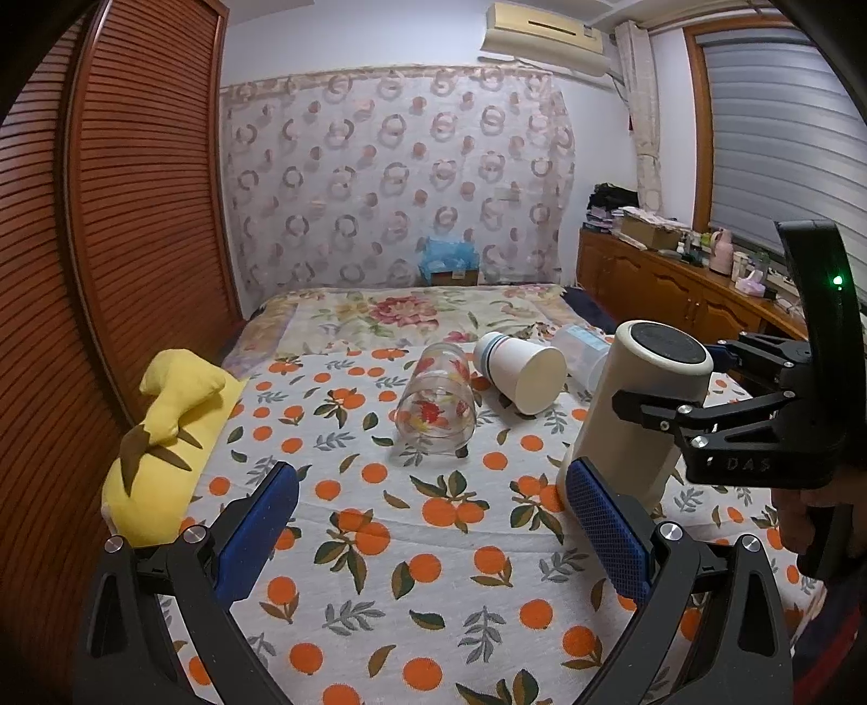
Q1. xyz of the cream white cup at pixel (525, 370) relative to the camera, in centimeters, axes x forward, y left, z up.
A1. (29.2, -8.3, -0.2)

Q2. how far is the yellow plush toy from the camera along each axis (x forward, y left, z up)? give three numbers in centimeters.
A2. (32.1, 37.9, -14.7)

